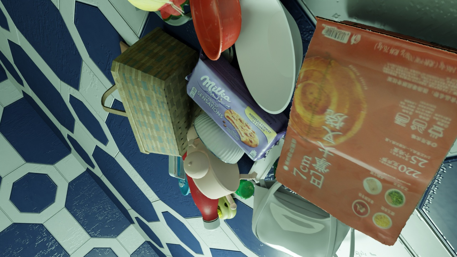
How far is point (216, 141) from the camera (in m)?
0.603
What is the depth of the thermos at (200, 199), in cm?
82.7
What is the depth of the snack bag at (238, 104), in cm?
55.4
